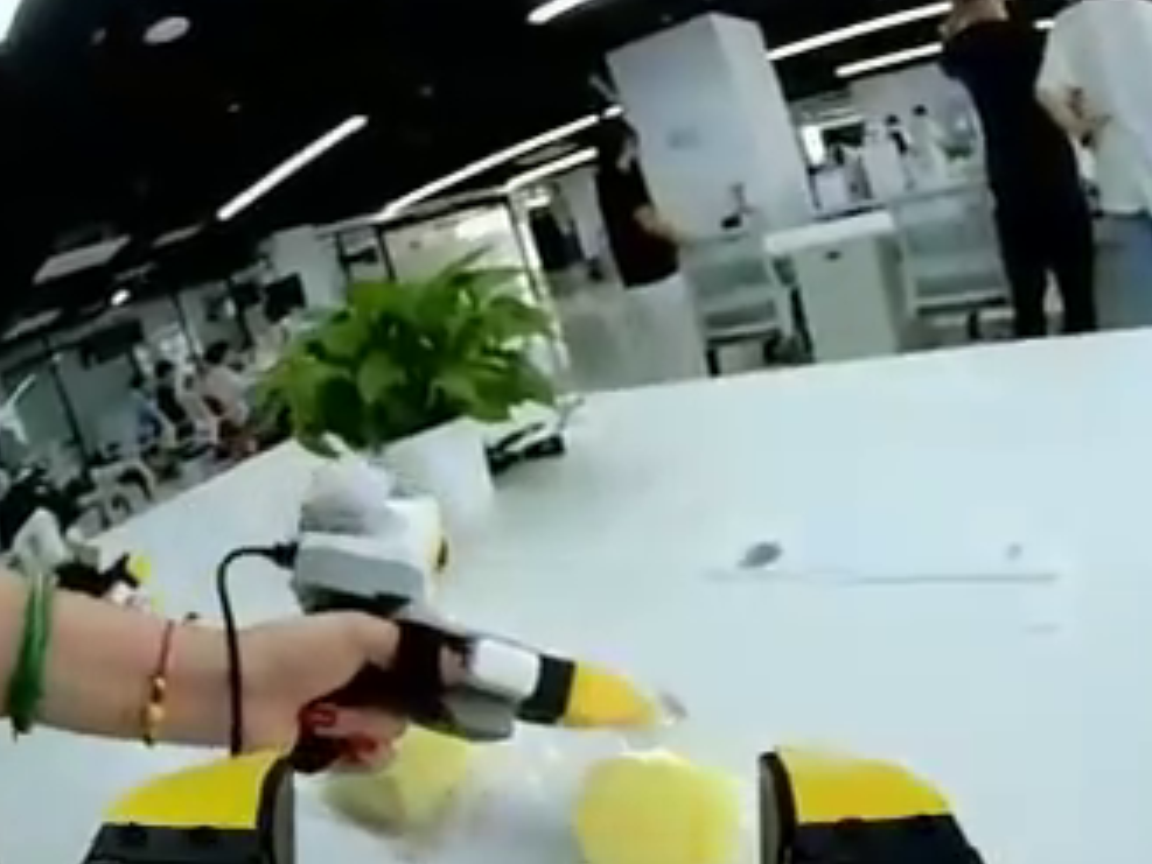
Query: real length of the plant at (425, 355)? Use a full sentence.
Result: A ruler laid along the plant at (425, 355) would read about 369mm.
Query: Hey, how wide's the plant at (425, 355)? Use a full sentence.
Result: Edge to edge, the plant at (425, 355) spans 177mm.
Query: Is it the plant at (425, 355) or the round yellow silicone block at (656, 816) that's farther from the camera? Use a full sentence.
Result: Comparing how far the plant at (425, 355) and the round yellow silicone block at (656, 816) are from the camera, the farther is the plant.
